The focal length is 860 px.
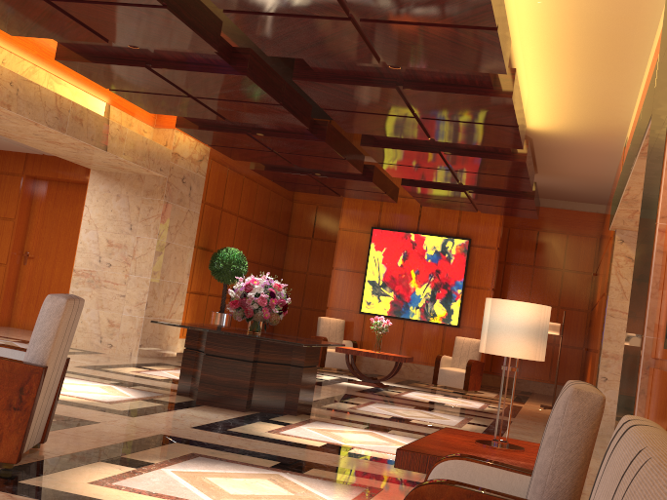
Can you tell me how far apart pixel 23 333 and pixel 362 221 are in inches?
259

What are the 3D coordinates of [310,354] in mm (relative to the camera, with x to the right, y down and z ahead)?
(-233, 1075, 8941)

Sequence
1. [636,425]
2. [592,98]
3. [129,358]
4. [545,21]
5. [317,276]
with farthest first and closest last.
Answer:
[317,276] > [129,358] > [592,98] > [545,21] > [636,425]

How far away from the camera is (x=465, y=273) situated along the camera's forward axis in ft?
54.3

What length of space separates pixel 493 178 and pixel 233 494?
322 inches

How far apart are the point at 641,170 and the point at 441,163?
13.9 feet

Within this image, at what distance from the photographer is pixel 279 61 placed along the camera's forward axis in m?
11.2

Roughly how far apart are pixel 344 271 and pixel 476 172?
588cm

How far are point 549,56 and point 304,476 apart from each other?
5696 mm

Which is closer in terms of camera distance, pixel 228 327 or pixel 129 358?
pixel 228 327

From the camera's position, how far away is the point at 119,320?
1322cm

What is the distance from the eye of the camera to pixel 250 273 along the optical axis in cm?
1796

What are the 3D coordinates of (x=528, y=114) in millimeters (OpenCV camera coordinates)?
(2701, -1883, 11856)

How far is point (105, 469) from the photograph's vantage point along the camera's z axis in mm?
5088

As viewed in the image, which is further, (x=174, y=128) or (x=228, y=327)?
(x=174, y=128)

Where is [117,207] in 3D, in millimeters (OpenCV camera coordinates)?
(-3300, -659, 13437)

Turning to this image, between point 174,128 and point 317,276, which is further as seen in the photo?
point 317,276

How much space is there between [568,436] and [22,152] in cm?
1438

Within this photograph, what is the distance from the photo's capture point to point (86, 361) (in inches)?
448

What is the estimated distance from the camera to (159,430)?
6.72 metres

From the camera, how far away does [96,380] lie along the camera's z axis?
370 inches

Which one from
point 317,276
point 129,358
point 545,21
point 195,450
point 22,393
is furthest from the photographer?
point 317,276

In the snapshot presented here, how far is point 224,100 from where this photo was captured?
32.5 ft
